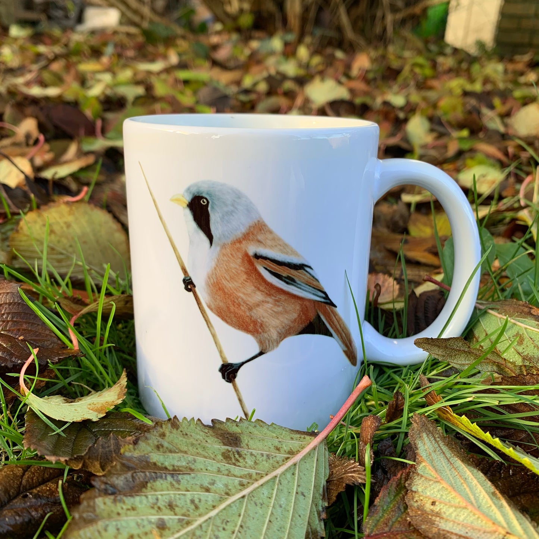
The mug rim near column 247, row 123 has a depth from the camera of 11.4 inches.
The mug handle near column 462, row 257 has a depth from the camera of 10.1 inches.
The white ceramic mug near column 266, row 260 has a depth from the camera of 9.1 inches.
